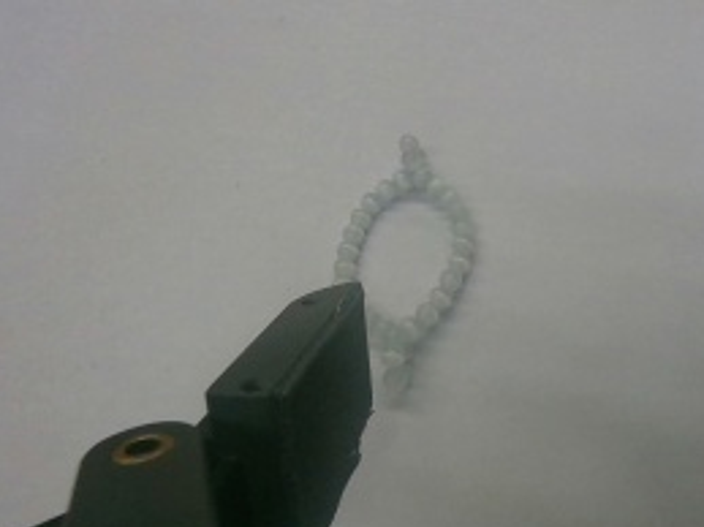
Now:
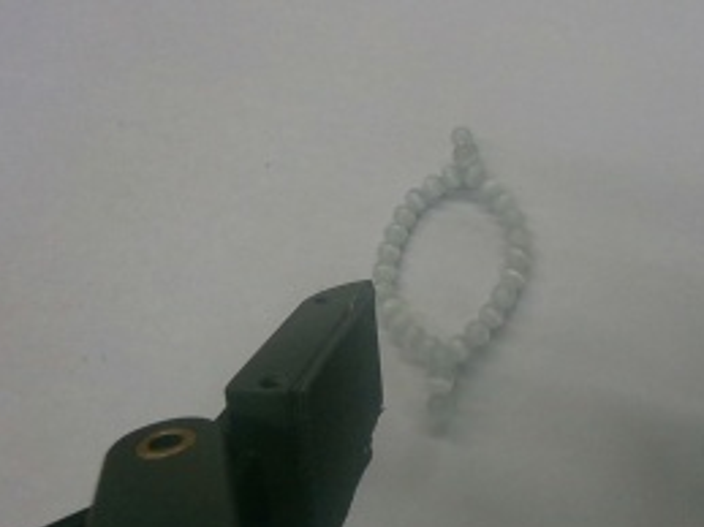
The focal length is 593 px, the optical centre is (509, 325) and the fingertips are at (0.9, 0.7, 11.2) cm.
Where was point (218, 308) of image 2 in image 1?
[195, 317]
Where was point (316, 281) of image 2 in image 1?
[283, 283]
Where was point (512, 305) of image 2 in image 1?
[459, 288]
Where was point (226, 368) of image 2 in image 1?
[207, 373]
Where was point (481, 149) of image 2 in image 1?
[429, 154]
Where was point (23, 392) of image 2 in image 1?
[21, 402]
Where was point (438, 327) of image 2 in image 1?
[392, 311]
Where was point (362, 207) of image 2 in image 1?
[324, 216]
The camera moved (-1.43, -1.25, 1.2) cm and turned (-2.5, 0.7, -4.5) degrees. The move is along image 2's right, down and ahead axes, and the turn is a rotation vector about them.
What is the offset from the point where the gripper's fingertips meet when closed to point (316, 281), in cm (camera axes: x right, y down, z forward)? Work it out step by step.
Same point in image 1: (283, 283)
Lens distortion: small
With the camera's turn undone = (283, 283) rotated by (2.5, -0.7, 4.5) degrees = (279, 239)
Disparity in y = 239 - 281 = -42 px
Pixels from centre = 239 - 325 = -86 px
Depth = (focal length * move down - pixels from centre * move ahead) / disparity = (593 * (-1.25) - (-86) * 1.2) / (-42) = (-741.25 - (-103.2)) / (-42) = -638.05 / (-42) = 15.2 cm
Right of the camera = (x - centre x) * depth / focal length = (316 - 509) * 15.2 / 593 = -4.9 cm
Down from the camera = (y - centre y) * depth / focal length = (281 - 325) * 15.2 / 593 = -1.1 cm
Offset = (right, down, depth) - fingertips = (-4.9, -1.1, 15.2) - (0.9, 0.7, 11.2) = (-5.8, -1.8, 4.0) cm
If I closed now, would that point be between the fingertips? no
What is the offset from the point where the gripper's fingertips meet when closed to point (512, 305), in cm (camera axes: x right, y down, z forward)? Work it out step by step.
Same point in image 1: (459, 288)
Lens distortion: small
With the camera's turn undone = (459, 288) rotated by (2.5, -0.7, 4.5) degrees = (456, 258)
Disparity in x = 456 - 512 = -56 px
Pixels from centre = 456 - 509 = -53 px
Depth = (focal length * move right - pixels from centre * move ahead) / disparity = (593 * (-1.43) - (-53) * 1.2) / (-56) = (-847.99 - (-63.6)) / (-56) = -784.39 / (-56) = 14.0 cm
Right of the camera = (x - centre x) * depth / focal length = (512 - 509) * 14.0 / 593 = 0.1 cm
Down from the camera = (y - centre y) * depth / focal length = (305 - 325) * 14.0 / 593 = -0.5 cm
Offset = (right, down, depth) - fingertips = (0.1, -0.5, 14.0) - (0.9, 0.7, 11.2) = (-0.8, -1.2, 2.8) cm
If I closed now, would that point be between the fingertips? no
